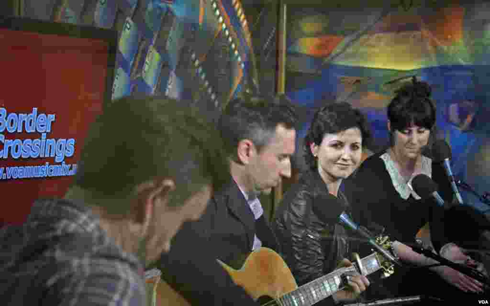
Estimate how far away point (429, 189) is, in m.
3.64
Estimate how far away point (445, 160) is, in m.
3.62
